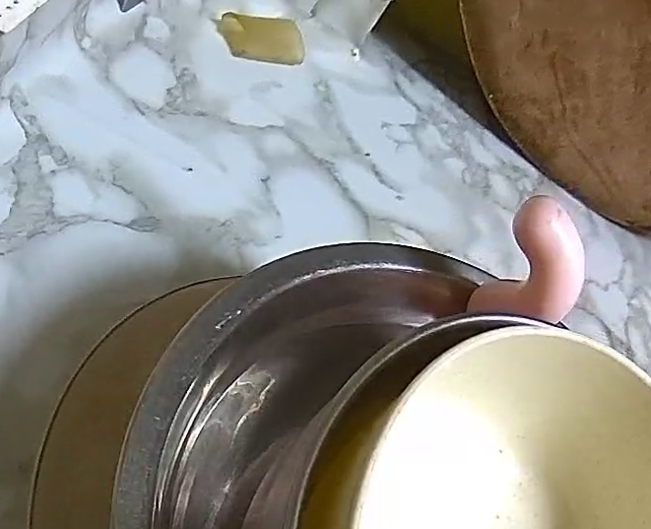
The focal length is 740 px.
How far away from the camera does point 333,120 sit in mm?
440

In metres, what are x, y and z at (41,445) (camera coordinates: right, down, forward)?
(-0.096, 0.061, 0.232)

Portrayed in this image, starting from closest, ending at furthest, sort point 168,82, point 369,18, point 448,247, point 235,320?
point 235,320, point 168,82, point 448,247, point 369,18

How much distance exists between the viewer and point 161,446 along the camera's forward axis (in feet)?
0.497

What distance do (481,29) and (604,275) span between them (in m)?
0.191

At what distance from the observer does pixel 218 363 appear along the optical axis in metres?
0.174

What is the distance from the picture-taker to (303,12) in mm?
492

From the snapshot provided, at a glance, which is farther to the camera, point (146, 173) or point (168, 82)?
point (168, 82)

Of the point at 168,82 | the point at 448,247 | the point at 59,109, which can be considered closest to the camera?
the point at 59,109

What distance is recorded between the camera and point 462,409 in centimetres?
17.9

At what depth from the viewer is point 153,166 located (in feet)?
1.115

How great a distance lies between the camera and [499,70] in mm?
492

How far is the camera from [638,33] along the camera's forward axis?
447mm

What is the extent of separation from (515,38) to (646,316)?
219 millimetres

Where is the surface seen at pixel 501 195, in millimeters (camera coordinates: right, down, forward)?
(122, -49, 496)

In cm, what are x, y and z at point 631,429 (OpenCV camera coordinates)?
(8.1, 3.8, 17.7)

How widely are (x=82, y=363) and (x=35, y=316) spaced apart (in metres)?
0.025

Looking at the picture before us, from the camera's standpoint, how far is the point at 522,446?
0.615 feet

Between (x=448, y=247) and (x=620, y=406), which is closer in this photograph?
(x=620, y=406)

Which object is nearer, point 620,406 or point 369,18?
point 620,406

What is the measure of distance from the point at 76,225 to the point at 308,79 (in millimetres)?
210

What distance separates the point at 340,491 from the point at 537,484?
0.076 m

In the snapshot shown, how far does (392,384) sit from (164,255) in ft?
0.587
